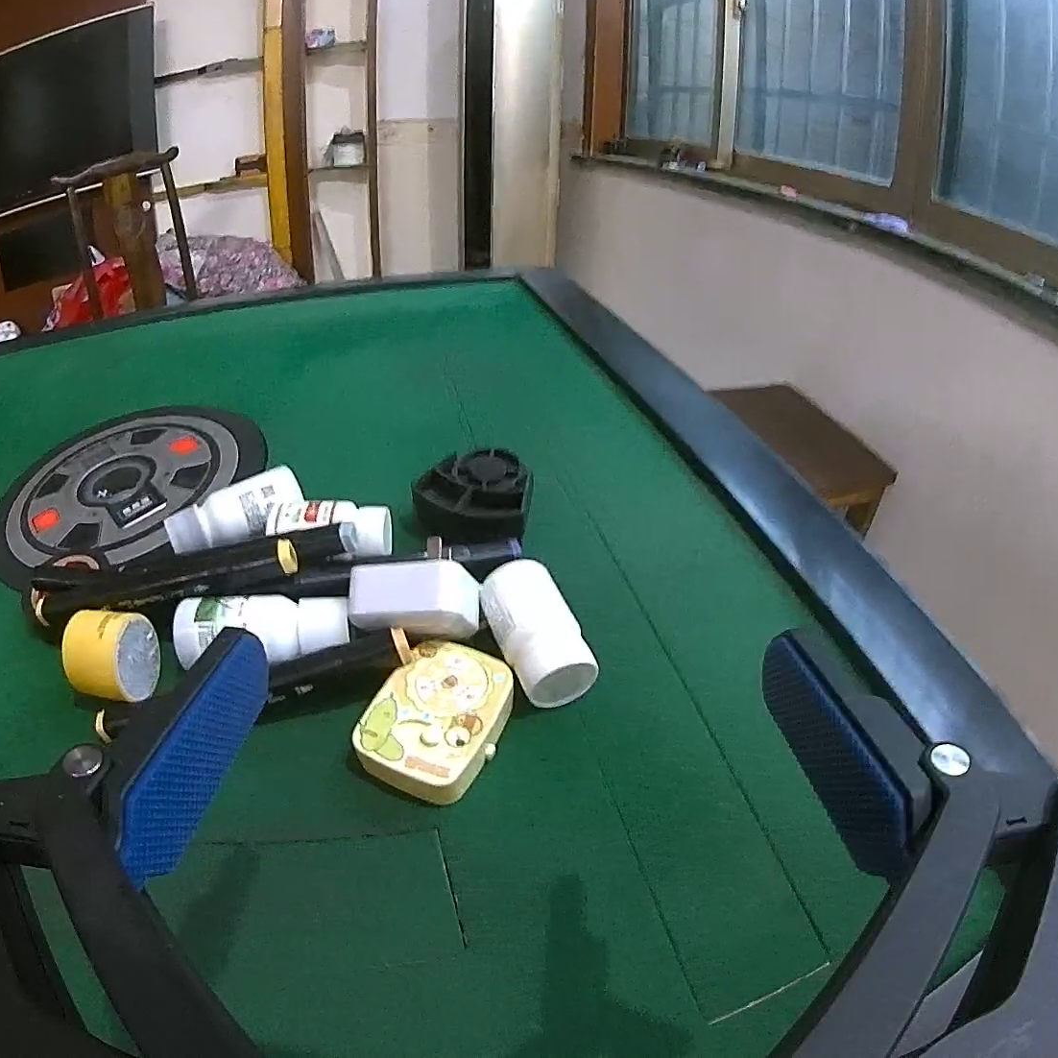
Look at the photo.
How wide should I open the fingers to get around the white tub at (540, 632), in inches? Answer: 1.3 inches.
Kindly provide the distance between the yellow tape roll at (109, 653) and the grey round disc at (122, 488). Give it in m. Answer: 0.199 meters.
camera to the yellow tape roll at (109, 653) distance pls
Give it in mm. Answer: 188 millimeters.
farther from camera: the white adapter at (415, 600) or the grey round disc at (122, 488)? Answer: The grey round disc.
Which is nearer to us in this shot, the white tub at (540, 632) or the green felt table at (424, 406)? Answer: The white tub.
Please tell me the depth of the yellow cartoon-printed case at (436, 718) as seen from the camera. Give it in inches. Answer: 7.9 inches.
